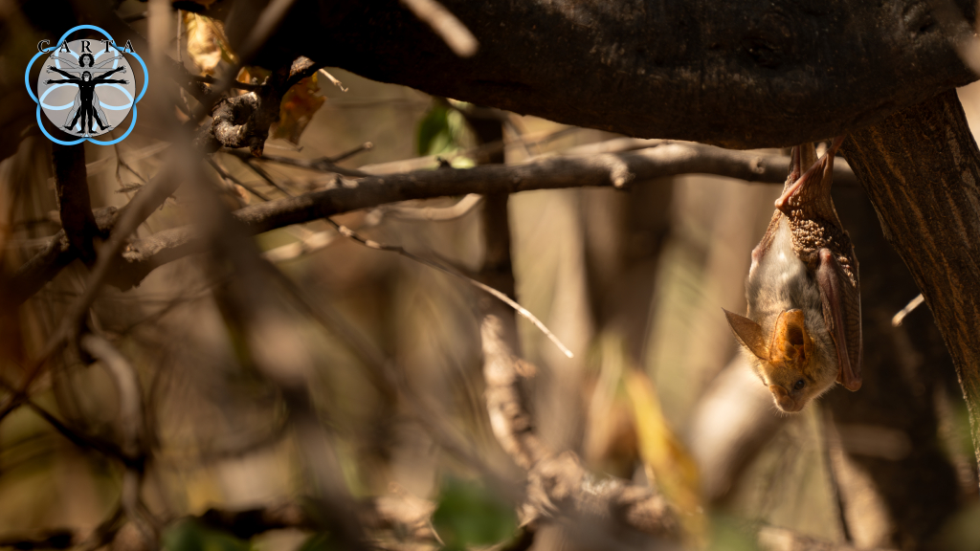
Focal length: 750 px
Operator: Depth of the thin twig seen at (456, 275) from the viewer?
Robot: 26.3cm
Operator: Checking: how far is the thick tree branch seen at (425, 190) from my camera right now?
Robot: 28.0cm
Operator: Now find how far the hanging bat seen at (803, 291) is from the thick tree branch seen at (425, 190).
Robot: 14.7cm
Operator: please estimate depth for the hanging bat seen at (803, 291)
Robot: 28.3cm
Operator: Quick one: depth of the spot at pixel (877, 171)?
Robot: 24.2cm
